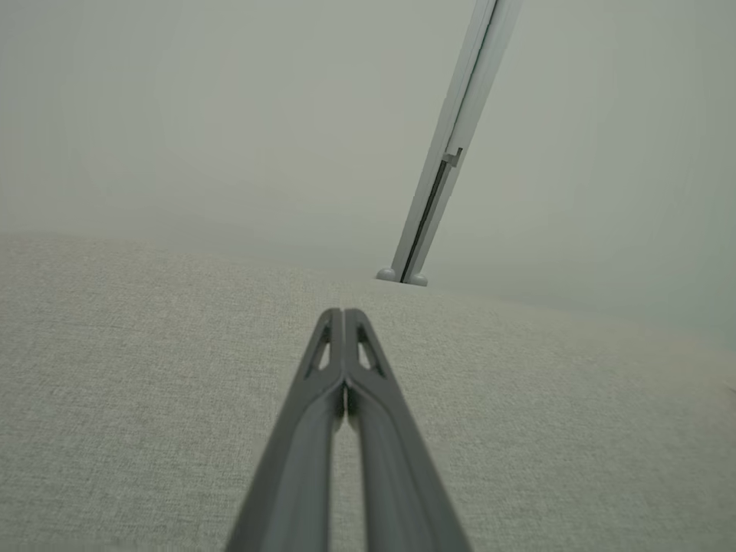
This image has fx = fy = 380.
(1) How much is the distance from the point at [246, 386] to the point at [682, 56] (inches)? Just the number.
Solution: 34.7
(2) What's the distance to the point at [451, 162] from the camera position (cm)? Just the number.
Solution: 71.0
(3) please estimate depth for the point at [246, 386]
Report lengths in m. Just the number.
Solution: 0.238
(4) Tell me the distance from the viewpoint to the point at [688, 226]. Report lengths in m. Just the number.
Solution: 0.818
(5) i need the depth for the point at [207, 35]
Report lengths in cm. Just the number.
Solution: 56.7
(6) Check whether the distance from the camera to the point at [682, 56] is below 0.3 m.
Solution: no
